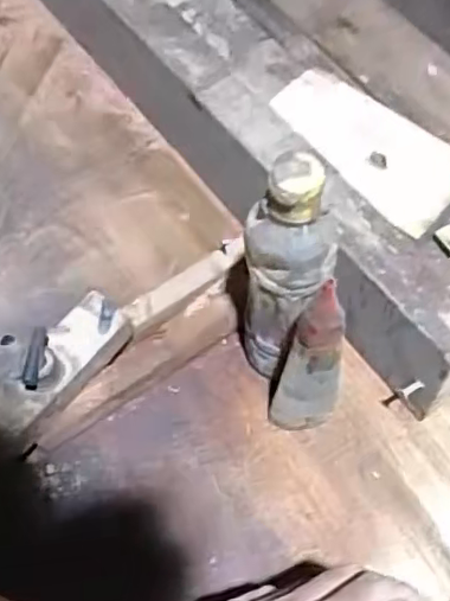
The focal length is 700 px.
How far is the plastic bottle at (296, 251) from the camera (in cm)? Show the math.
Endpoints: (276, 158), (273, 374)
Physical size ~ 14.2 cm
Size in pixels = sqrt((276 - 273)**2 + (374 - 158)**2) = 216 px
Distance = focal length * physical size / size in pixels = 700 * 14.2 / 216 = 46.0 cm
